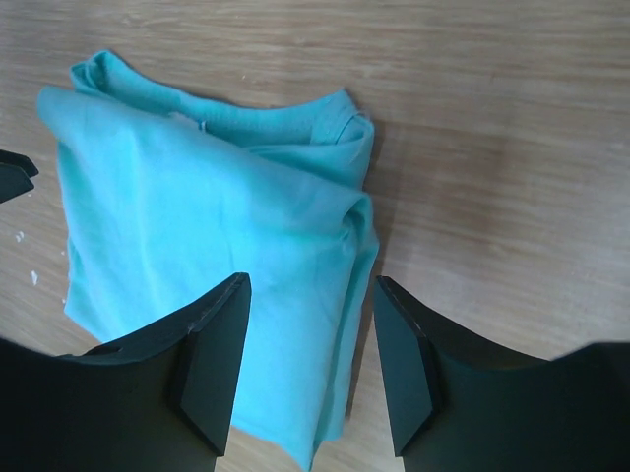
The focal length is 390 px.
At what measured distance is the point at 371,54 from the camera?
0.563 feet

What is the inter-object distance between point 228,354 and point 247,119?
0.443ft

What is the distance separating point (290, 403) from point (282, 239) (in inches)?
3.45

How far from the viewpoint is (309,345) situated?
186 mm

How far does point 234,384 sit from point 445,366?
0.080 meters

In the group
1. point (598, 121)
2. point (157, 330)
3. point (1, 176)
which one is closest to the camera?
point (157, 330)

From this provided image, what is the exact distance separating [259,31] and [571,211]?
0.166 metres

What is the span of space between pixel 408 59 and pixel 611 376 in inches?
6.24

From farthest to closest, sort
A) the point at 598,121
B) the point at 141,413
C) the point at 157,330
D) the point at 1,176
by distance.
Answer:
the point at 1,176, the point at 598,121, the point at 157,330, the point at 141,413

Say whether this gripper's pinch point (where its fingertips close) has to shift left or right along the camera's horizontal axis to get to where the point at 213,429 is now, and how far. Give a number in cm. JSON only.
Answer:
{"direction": "left", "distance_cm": 2.4}

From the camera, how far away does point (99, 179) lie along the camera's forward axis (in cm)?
23.1

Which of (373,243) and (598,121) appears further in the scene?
(373,243)

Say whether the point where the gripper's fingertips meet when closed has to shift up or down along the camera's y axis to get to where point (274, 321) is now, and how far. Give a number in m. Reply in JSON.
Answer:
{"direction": "down", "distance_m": 0.024}

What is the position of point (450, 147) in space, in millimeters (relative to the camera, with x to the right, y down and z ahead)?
(58, -38, 167)

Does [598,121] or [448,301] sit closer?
[598,121]

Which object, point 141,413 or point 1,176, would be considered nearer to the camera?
point 141,413

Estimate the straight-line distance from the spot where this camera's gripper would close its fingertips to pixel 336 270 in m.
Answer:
0.024

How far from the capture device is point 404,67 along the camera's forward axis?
0.167m

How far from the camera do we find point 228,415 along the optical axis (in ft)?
0.381

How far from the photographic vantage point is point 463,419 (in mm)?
60

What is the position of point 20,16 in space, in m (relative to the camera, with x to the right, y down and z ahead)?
(-0.216, -0.160, 0.280)

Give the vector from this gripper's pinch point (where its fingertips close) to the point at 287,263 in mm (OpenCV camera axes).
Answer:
(-10, -5, 26)

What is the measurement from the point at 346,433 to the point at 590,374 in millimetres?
232

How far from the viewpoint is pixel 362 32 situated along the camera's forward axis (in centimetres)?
17.1

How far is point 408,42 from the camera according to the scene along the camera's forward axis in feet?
0.536

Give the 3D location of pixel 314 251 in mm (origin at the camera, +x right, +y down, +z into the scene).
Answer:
(-1, 7, 168)

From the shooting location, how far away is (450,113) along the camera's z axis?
0.163 meters
